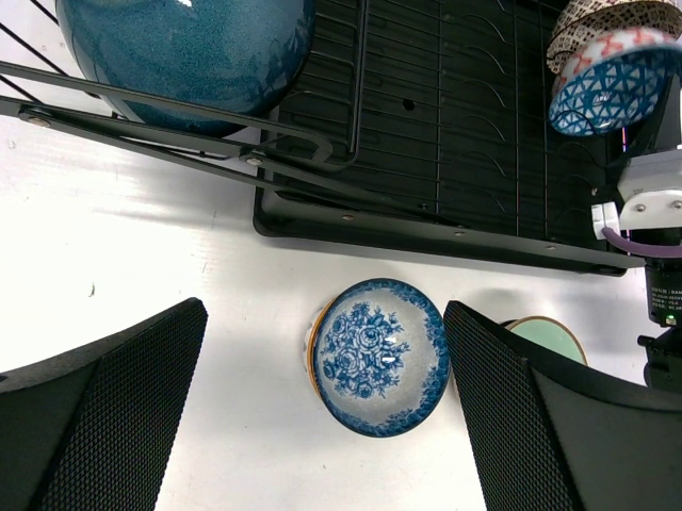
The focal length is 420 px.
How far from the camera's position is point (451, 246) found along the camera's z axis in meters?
0.385

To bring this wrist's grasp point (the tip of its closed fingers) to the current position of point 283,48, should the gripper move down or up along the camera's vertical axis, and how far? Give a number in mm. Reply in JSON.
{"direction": "up", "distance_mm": 115}

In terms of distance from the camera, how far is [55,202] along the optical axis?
312 mm

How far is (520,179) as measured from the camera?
44.2 centimetres

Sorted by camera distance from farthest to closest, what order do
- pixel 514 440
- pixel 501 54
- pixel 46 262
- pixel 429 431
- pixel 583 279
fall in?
1. pixel 583 279
2. pixel 501 54
3. pixel 429 431
4. pixel 46 262
5. pixel 514 440

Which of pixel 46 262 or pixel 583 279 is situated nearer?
pixel 46 262

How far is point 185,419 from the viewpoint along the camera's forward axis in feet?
1.080

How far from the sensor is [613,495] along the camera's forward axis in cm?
6.2

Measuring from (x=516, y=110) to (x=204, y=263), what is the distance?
35.6cm

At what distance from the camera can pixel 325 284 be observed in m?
0.382

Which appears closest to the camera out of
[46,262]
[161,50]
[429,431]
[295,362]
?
[161,50]

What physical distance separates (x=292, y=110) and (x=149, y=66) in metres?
0.187

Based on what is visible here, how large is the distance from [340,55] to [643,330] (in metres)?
0.499

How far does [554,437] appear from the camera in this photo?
7.5 cm

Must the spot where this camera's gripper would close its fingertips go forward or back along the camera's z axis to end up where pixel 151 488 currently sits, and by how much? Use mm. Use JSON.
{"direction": "back", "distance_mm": 39}

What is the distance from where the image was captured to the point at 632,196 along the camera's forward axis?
0.265m

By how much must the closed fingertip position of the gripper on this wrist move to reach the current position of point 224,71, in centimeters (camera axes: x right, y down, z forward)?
(-4.5, -10.0, 3.4)

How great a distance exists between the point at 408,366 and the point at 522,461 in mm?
278

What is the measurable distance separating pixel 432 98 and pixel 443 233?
0.524 feet

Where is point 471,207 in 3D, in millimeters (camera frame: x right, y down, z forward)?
(132, -51, 418)

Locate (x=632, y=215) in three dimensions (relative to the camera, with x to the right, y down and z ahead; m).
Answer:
(0.196, -0.028, 0.275)

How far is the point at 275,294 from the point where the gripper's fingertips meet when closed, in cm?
22.1

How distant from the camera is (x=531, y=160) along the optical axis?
44.9cm

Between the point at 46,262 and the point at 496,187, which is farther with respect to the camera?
the point at 496,187

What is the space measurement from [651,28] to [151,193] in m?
0.455

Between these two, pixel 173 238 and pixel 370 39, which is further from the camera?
pixel 370 39

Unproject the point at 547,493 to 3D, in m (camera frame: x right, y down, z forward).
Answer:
(0.039, 0.044, 0.077)
